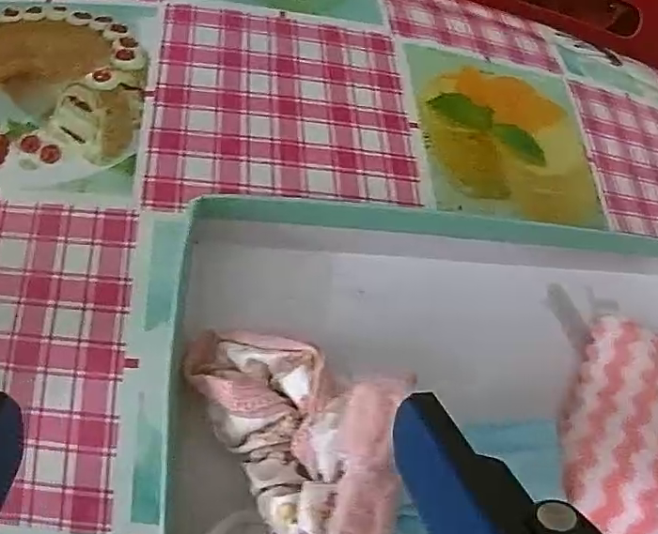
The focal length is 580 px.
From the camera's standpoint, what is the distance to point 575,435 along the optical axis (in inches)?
8.18

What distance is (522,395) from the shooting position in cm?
22.7

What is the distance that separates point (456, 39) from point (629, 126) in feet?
0.43

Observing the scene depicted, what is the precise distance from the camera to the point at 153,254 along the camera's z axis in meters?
0.21

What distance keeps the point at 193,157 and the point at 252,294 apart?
0.07 metres

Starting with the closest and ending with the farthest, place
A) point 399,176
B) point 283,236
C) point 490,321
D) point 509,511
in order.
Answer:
1. point 509,511
2. point 283,236
3. point 490,321
4. point 399,176

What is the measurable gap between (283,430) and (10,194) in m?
0.14

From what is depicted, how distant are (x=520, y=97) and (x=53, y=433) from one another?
0.951 ft

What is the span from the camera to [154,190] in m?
0.22

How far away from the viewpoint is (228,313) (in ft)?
0.67

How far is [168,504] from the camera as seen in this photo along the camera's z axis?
15.3cm

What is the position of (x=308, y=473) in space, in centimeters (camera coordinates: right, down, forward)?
(-0.4, 6.1, 16.4)

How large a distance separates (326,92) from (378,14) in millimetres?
75

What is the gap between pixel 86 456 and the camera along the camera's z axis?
6.78 inches

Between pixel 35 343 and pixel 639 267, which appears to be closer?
pixel 35 343

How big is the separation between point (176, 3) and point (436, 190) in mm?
160

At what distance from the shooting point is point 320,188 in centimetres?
24.5

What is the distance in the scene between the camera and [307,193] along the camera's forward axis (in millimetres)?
242

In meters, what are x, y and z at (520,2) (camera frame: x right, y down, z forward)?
(0.166, -0.211, 0.422)

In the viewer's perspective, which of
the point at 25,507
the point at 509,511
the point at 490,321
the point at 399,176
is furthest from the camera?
the point at 399,176

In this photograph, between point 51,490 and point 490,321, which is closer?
point 51,490

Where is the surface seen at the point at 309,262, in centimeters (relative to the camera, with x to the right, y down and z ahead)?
(-0.7, -0.2, 22.4)

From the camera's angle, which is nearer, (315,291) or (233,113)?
(315,291)
